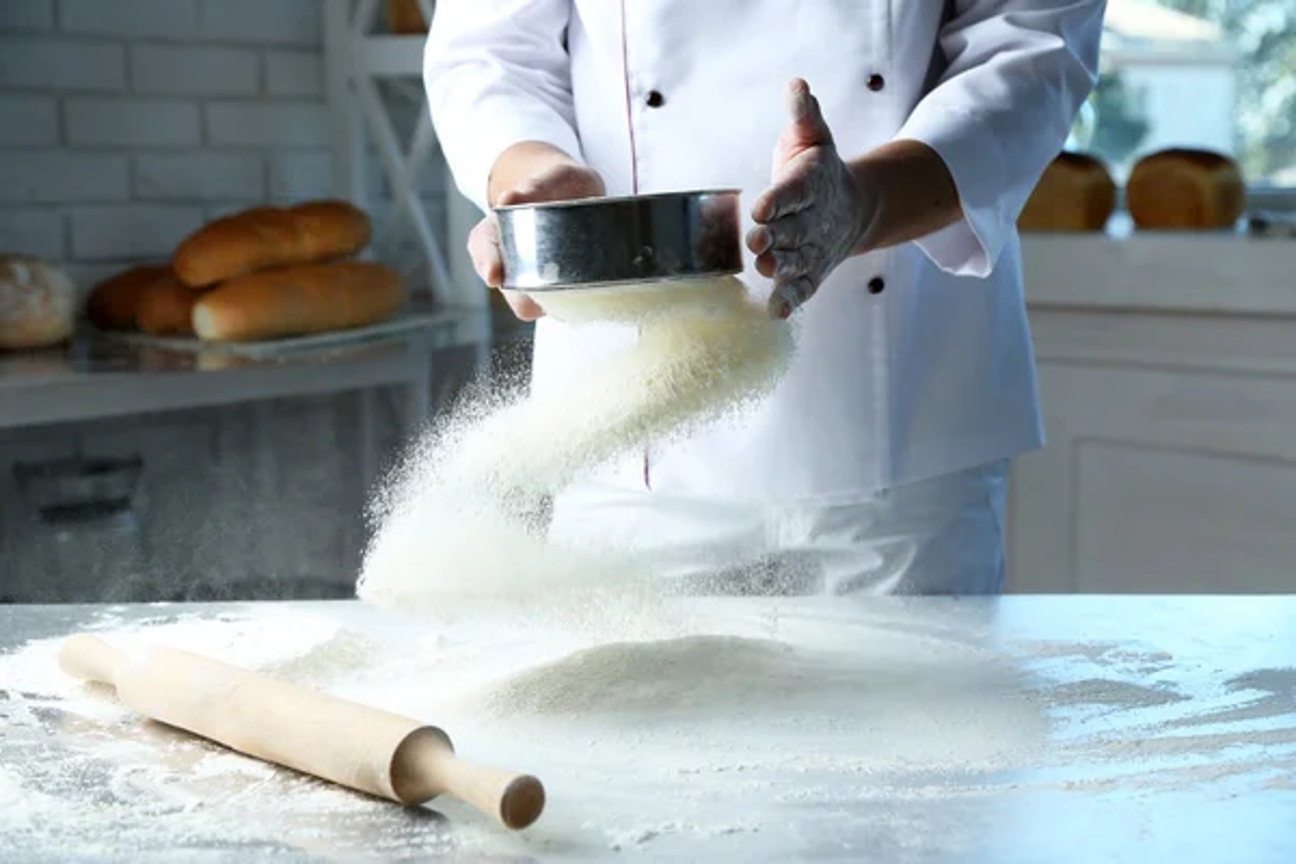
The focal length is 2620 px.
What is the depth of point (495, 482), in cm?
193.3
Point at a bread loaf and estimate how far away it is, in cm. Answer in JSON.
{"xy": [299, 301], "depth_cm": 327.5}
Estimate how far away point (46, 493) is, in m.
3.095
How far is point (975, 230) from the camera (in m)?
2.140
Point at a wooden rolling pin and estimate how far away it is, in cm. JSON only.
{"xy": [301, 726], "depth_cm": 170.2}
